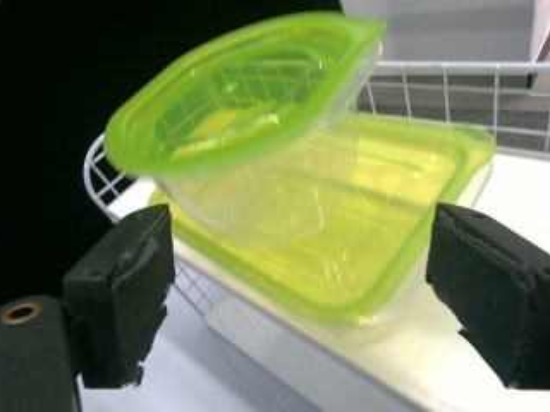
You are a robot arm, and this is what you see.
> For the log: distance between the square green-lidded container near [353, 224] and the spot at [341, 299] (centimetres)?
approximately 4.3 centimetres
> What is the distance between the spot at [406, 327] and the spot at [337, 375], measured point to point (centimetres)?
approximately 20.8 centimetres
> Can you tell me whether the spot at [337, 375] or the square green-lidded container near [353, 224] is closer to the camera?
the square green-lidded container near [353, 224]
> Could you check if the spot at [435, 177] is closer to the camera than 40 centimetres?
yes
